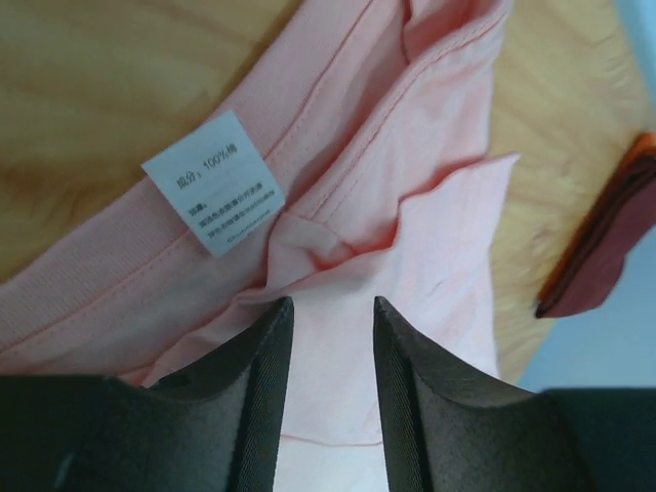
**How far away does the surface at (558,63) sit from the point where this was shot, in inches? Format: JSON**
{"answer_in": 8.4}

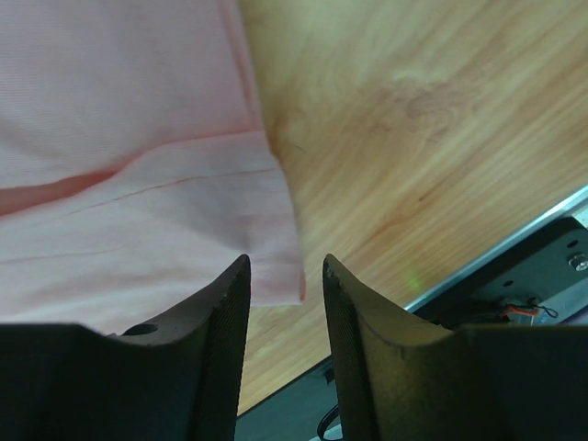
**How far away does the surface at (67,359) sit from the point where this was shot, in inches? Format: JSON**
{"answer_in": 1.3}

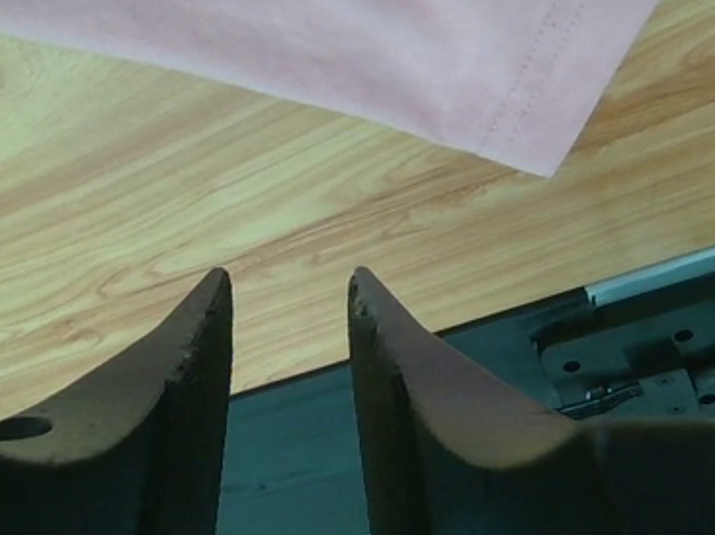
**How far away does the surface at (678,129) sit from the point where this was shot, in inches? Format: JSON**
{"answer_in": 9.2}

